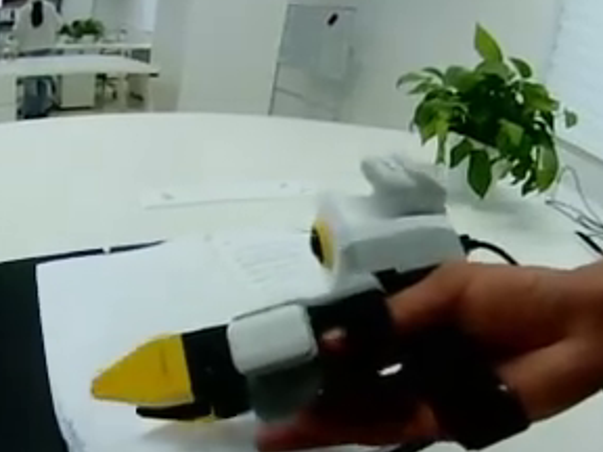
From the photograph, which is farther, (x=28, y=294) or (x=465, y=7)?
(x=465, y=7)

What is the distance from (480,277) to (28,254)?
412 mm

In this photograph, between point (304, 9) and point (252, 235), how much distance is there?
3519 millimetres

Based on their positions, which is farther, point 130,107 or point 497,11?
point 130,107

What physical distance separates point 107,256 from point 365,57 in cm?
318.9

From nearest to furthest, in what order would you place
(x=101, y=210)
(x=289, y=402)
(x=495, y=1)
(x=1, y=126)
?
(x=289, y=402)
(x=101, y=210)
(x=1, y=126)
(x=495, y=1)

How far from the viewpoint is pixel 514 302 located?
0.18 m

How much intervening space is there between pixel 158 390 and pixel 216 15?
292.9 cm

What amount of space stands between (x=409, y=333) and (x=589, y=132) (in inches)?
99.82

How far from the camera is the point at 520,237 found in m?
0.80

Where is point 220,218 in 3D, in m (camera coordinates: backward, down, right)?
(-0.553, -0.010, -0.101)

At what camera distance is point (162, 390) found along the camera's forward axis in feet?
0.59

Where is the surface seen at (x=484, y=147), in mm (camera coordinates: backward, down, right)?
(-871, -176, 387)

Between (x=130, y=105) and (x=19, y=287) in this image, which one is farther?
(x=130, y=105)

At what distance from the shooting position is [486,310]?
0.18 m

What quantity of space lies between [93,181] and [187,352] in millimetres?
505

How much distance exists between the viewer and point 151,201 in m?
0.56

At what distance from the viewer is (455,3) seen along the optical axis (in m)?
2.59

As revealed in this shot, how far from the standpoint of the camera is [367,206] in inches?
9.20

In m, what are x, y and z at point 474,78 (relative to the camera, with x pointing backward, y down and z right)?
(-0.889, -0.336, 0.384)

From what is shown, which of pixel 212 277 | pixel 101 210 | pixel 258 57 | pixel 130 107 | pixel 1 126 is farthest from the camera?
pixel 130 107

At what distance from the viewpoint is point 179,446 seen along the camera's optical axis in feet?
0.76

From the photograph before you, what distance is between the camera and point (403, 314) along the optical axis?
0.19m
